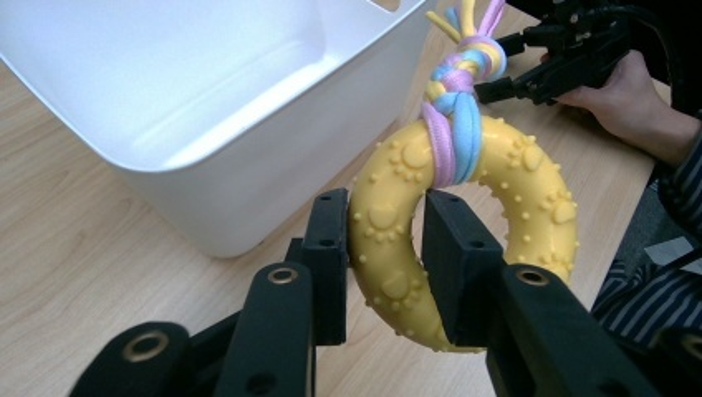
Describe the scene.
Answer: A black gripper is around a yellow ring with raised paw prints and a pastel braided cord tied to it. A white plastic container sits on a light wood-grain table. At the right, a person in striped clothing has a hand on some black equipment.
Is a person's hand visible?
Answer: Yes, a hand is visible at the upper right.
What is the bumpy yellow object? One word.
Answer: Ring
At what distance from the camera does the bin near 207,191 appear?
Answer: 0.186 metres
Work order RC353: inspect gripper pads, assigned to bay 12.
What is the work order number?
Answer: It's RC353.
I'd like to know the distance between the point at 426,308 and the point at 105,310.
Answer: 0.277 metres
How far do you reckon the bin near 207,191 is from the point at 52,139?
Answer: 0.259 metres
